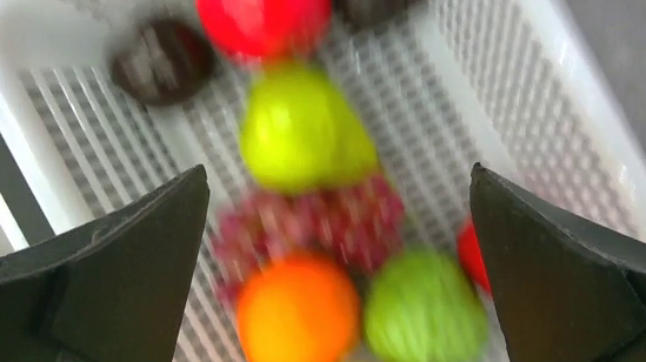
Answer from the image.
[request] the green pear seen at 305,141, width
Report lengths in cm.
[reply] roughly 6.7 cm
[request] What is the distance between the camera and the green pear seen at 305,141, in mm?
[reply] The camera is 250 mm from the green pear seen at 305,141.
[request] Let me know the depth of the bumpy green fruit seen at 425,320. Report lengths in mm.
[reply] Roughly 243 mm.
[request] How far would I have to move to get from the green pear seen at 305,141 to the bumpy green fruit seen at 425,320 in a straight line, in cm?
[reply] Roughly 11.5 cm in a straight line.
